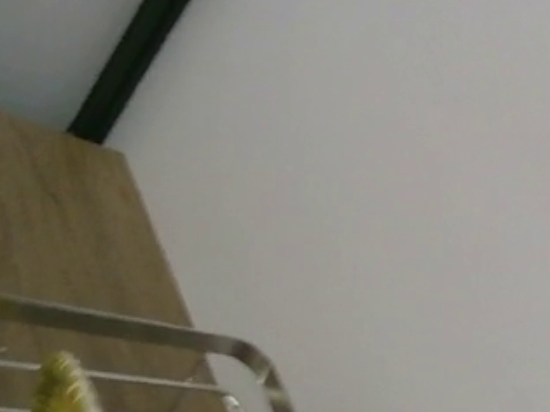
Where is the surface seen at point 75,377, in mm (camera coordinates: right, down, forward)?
(-60, 53, 212)

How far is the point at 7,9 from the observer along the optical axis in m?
0.651

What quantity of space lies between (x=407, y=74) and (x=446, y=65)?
0.098ft

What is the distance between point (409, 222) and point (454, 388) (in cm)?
10.4

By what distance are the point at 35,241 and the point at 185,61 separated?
0.744 feet

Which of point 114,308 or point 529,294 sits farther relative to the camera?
point 114,308

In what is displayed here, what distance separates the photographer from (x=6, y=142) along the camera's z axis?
0.605m

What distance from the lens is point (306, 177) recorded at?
490 mm

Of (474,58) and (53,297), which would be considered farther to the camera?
(53,297)

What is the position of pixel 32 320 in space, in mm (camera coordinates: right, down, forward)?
(-105, 51, 307)

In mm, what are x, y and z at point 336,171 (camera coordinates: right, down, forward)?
(42, -23, 467)

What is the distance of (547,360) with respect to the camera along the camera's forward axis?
0.319m

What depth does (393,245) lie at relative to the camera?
413 millimetres

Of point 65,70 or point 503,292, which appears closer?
point 503,292

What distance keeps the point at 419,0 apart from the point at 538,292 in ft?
0.699

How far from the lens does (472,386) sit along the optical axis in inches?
13.66

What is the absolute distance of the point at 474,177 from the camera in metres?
0.379

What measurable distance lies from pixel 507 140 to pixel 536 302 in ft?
0.307

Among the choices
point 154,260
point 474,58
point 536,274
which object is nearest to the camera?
point 536,274

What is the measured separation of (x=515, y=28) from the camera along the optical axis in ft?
1.253

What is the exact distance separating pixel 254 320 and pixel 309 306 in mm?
59

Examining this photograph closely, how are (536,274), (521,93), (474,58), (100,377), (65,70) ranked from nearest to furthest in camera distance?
(536,274) → (521,93) → (474,58) → (100,377) → (65,70)

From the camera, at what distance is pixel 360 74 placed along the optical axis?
0.472 meters
